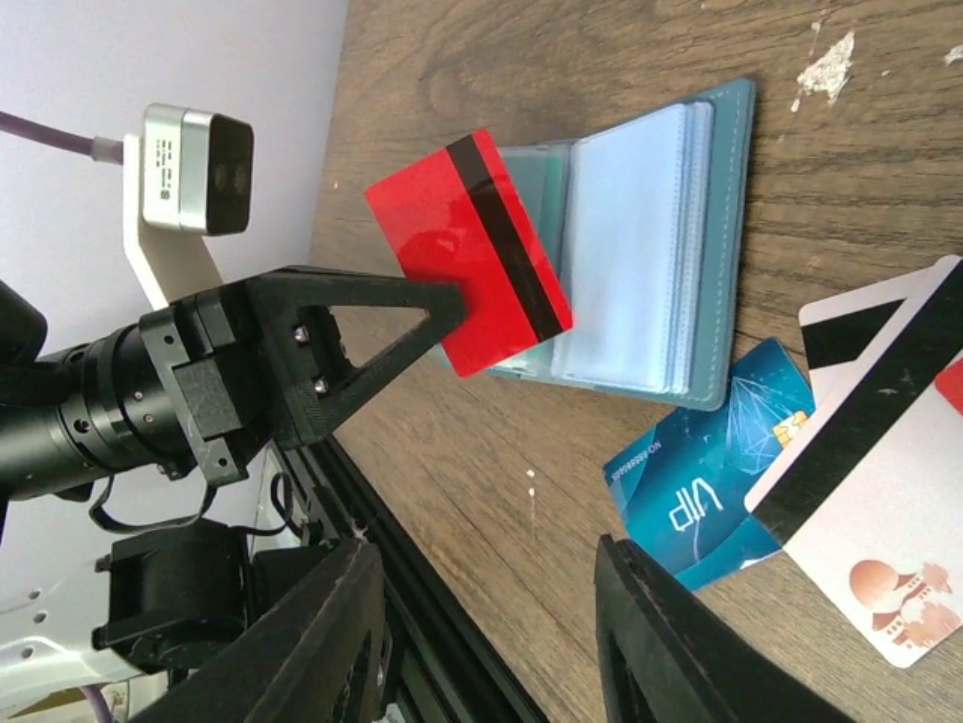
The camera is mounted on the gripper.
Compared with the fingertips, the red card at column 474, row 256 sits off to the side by 0.5 cm left.
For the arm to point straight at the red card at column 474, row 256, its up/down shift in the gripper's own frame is 1.1 cm up.
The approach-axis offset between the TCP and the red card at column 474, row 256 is 15.5 cm.
